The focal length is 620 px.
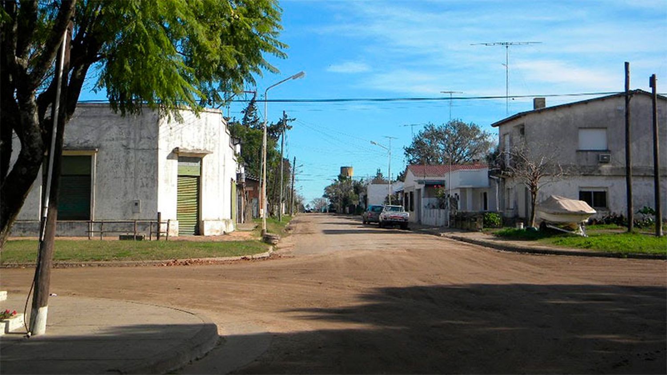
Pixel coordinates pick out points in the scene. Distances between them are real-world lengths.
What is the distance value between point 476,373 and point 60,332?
5437 millimetres

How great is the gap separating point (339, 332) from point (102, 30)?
558cm

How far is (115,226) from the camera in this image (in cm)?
2709

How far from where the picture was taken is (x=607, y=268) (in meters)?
18.1

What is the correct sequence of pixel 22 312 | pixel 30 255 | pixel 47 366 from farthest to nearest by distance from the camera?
pixel 30 255
pixel 22 312
pixel 47 366

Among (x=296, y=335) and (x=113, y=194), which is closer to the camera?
(x=296, y=335)

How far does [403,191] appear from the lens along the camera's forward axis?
226 feet

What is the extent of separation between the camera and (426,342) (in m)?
8.44

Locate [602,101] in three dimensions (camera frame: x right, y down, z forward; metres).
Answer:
(15.54, -5.00, 35.88)

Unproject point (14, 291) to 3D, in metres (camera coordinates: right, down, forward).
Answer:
(-6.63, 2.16, 12.88)

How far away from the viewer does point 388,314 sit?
34.6 feet

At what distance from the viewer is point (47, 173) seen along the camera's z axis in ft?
27.2

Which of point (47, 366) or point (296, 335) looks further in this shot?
point (296, 335)

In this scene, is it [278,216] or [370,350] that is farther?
[278,216]

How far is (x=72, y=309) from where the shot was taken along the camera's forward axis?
402 inches

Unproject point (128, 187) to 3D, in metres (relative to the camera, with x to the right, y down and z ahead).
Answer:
(-9.01, 0.01, 27.27)

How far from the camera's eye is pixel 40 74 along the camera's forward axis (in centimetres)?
863

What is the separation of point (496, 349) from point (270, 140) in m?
68.2

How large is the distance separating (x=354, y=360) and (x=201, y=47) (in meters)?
5.76

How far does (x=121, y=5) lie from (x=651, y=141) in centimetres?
3419

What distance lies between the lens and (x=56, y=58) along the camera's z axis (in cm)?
948

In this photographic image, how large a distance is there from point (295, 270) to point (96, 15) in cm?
982

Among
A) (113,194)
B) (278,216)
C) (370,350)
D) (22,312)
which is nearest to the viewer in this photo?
(370,350)
